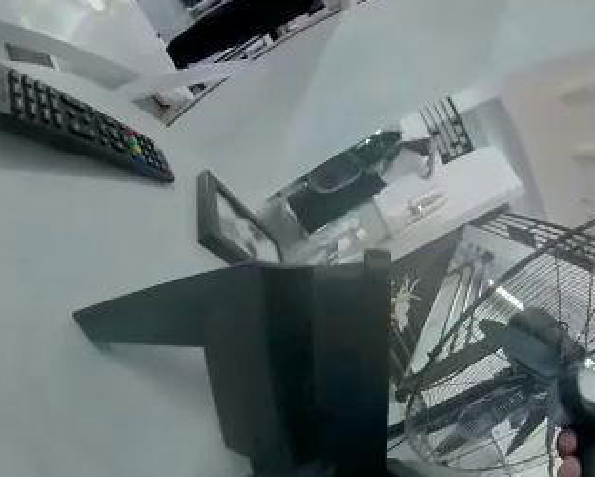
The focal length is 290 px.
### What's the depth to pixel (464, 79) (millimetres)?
Approximately 588 millimetres

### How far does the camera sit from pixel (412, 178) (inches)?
Approximately 108.2 inches

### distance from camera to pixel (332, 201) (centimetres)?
Approximately 261.2 centimetres

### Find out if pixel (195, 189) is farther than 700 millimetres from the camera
No

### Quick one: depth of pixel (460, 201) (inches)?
Approximately 101.0 inches

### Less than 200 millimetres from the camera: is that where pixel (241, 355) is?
Yes

